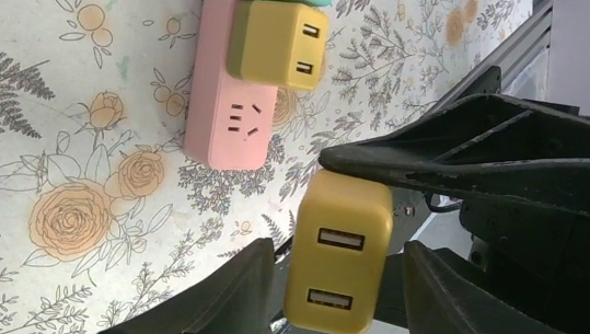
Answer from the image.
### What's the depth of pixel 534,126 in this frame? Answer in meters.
0.164m

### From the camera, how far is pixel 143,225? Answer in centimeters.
27.6cm

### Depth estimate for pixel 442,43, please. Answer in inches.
18.8in

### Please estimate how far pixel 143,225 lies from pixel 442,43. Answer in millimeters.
351mm

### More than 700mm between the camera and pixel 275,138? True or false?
false

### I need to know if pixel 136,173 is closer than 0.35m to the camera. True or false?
true

